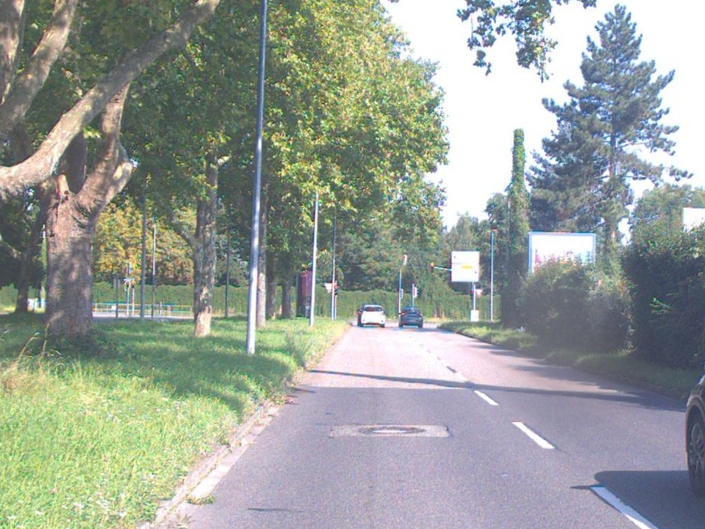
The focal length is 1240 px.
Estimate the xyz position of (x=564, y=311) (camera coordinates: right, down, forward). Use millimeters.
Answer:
(6886, 1464, 39955)

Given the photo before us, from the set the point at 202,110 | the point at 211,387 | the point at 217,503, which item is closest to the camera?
the point at 217,503

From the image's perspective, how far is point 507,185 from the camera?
2844 inches

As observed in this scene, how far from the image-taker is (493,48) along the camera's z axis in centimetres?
2331

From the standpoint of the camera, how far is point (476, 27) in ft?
76.9

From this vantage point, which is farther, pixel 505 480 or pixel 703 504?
pixel 505 480

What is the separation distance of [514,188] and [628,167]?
666cm

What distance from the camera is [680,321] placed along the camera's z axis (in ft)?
82.9

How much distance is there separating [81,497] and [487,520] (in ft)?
9.62

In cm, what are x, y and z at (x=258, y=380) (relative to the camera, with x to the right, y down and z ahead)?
(-145, 171, 1927)

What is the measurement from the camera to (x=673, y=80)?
2856 inches

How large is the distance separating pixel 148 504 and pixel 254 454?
4572 mm

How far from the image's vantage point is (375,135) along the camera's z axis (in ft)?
120

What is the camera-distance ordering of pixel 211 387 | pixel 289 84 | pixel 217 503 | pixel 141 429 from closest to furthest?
pixel 217 503 → pixel 141 429 → pixel 211 387 → pixel 289 84

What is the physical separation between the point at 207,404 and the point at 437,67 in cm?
5501

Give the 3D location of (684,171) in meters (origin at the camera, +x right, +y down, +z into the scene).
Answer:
(19.92, -5.34, 73.60)

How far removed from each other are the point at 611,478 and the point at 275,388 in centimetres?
949

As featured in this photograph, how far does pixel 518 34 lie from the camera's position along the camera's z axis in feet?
74.2

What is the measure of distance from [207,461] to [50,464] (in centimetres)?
343

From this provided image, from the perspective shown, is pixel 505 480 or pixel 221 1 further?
pixel 221 1

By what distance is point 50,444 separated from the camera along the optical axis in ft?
27.1

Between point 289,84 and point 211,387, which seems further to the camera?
point 289,84

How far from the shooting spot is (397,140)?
1455 inches
